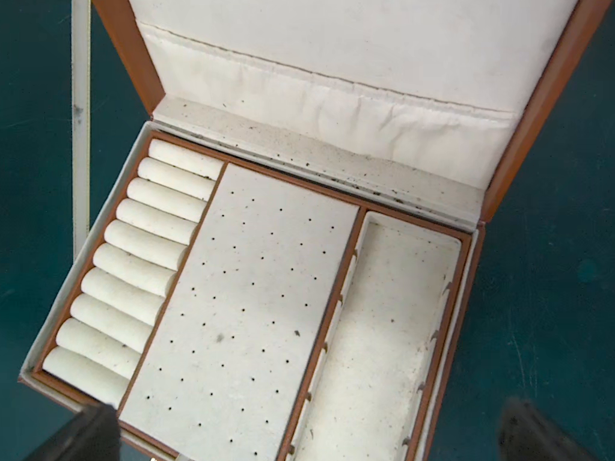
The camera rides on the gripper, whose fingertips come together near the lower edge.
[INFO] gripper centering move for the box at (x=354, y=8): Right 2.3 cm, up 7.8 cm.
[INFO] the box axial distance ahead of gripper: 14.7 cm.
